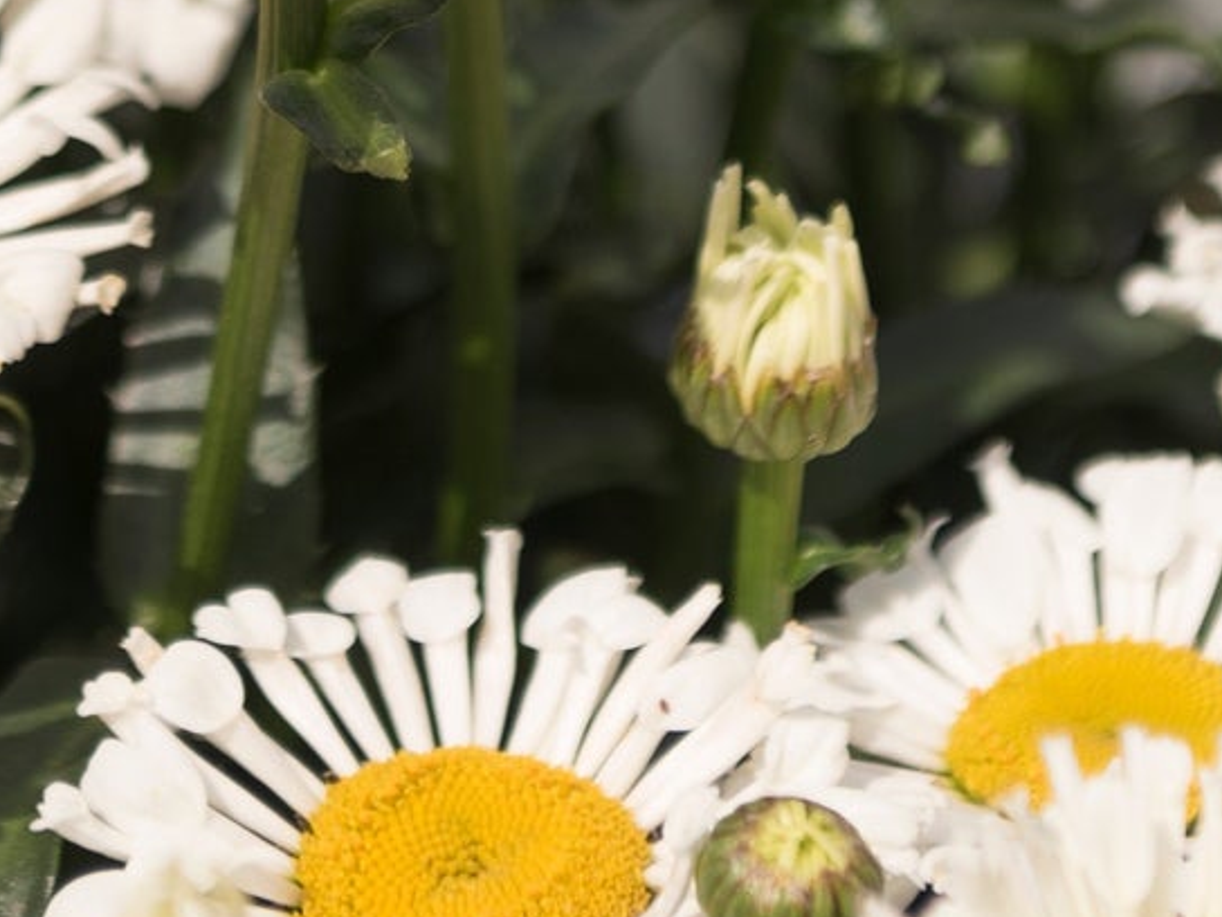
(1) how far away is the yellow pollen disc located at (461, 884) from the camera in this shot
Give it in centimeters.
Solution: The depth is 38.3 centimeters.
(2) How far off is the green stem located at (243, 291) from whoever took this picture, in centimeters?
Solution: I'd say 40.7 centimeters.
